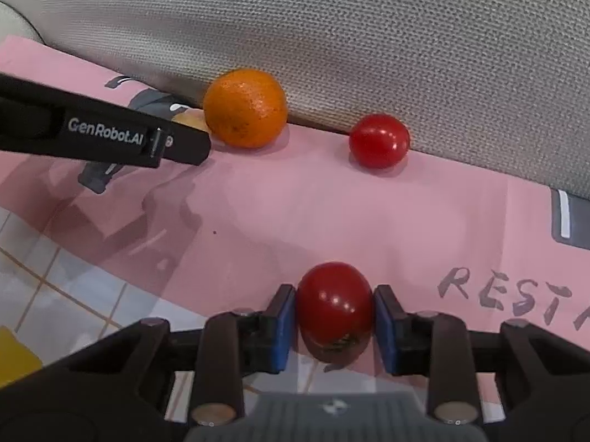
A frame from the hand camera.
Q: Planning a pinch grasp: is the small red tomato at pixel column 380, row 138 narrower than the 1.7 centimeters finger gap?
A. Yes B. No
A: B.
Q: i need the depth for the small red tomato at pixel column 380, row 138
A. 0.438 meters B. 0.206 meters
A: B.
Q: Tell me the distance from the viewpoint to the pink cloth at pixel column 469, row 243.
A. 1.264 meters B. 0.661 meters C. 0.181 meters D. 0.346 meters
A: C.
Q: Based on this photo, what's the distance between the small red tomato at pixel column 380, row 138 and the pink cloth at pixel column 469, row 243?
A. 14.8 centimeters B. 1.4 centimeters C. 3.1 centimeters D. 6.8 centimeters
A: D.
